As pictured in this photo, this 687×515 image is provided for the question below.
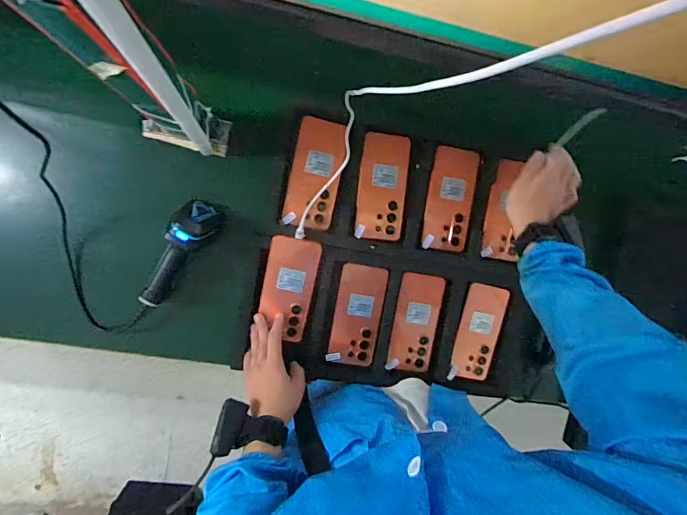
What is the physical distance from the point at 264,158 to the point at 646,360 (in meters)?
0.567

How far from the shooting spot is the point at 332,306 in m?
0.702

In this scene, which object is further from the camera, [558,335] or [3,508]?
[3,508]

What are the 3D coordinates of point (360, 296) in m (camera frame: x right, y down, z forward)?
(0.029, 0.067, 0.714)

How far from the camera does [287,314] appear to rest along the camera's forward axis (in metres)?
0.690

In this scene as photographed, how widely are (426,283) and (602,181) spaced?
1.741 feet

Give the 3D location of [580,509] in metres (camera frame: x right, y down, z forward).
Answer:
(0.160, 0.171, 0.280)

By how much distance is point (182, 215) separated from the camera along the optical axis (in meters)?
0.618

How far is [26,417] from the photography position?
1441mm

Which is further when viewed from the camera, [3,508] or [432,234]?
[3,508]

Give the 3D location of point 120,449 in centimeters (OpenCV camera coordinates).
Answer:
(-79.6, 68.6, 151.4)

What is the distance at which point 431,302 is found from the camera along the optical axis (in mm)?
734

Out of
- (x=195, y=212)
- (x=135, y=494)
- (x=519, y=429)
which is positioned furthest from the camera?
(x=135, y=494)

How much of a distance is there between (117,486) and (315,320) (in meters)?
1.281

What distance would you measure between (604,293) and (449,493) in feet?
0.994

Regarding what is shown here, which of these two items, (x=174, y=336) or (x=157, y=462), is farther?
(x=157, y=462)

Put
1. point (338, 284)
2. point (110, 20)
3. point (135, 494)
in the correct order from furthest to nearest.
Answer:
point (135, 494) → point (338, 284) → point (110, 20)

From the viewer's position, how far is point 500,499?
0.309 meters

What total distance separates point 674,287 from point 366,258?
680mm

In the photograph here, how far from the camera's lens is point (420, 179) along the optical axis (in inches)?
28.08

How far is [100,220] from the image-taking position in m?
0.663

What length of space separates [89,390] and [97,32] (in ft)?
5.129

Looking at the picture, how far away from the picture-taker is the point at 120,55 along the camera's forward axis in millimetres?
324
